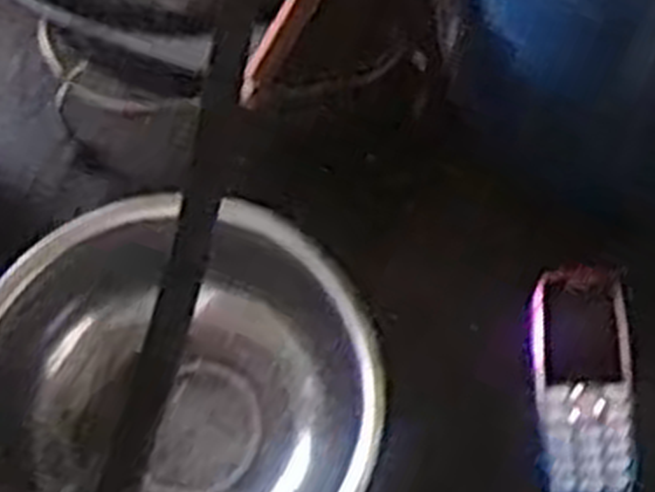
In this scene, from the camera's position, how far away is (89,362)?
610mm

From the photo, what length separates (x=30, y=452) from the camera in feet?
1.966

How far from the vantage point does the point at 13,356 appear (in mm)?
586

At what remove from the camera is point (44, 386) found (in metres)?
0.598

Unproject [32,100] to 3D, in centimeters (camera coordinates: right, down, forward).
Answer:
(-15.6, -7.9, 67.9)

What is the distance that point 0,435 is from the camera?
1.934 feet

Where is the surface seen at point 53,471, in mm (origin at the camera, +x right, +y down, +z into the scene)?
(-125, 103, 606)

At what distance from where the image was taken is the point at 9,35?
0.691m

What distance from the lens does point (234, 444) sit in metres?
0.607

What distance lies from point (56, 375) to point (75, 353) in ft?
0.043

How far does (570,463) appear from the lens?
0.574 meters

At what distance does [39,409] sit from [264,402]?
0.102 metres

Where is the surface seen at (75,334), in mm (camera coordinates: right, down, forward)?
(-116, 40, 602)

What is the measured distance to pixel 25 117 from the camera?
67.4 centimetres
